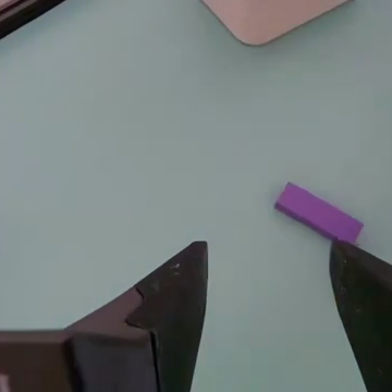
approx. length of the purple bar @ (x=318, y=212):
0.08 metres
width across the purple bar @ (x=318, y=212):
0.03 metres
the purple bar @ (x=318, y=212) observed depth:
0.31 metres
